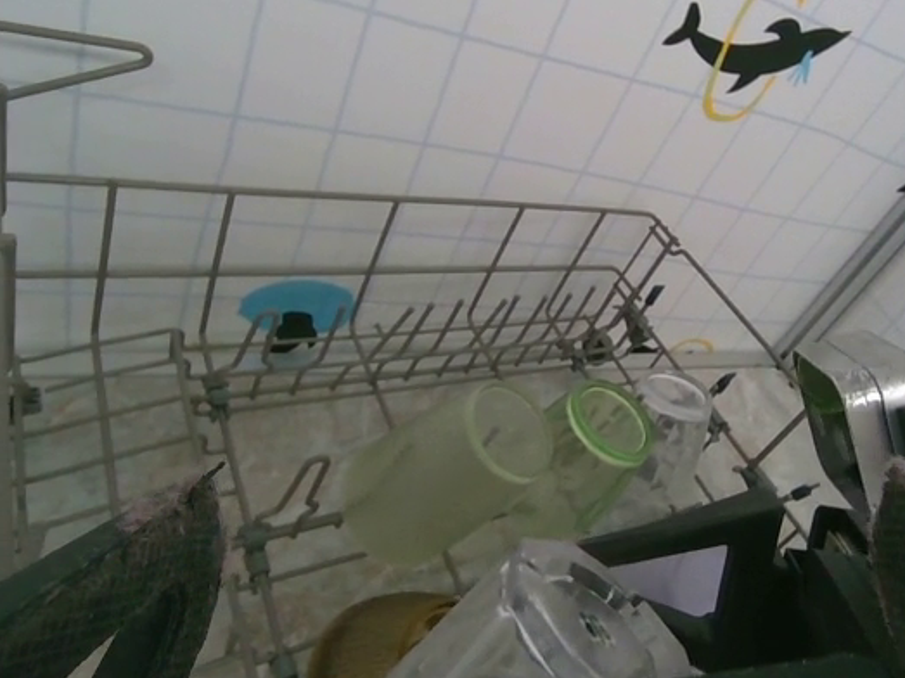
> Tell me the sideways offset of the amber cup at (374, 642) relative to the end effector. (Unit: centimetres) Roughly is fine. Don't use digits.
eight centimetres left
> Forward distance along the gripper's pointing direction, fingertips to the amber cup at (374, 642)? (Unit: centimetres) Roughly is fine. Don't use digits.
twelve centimetres
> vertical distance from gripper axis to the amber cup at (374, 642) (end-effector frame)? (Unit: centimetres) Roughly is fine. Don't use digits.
twenty-one centimetres down
